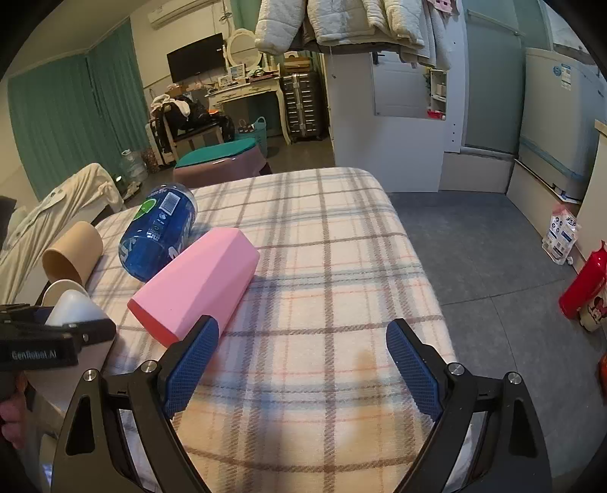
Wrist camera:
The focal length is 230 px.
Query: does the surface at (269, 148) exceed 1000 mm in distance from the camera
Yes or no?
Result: yes
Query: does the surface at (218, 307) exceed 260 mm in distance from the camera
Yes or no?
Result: no
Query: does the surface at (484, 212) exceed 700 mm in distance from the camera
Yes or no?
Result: yes
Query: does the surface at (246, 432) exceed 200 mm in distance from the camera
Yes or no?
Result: no
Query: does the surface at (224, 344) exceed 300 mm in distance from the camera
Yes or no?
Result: no
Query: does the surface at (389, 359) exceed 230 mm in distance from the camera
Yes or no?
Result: no
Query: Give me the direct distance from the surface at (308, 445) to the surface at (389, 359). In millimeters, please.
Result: That's roughly 73 mm.
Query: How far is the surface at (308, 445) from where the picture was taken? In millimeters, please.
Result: Depth: 99 mm.
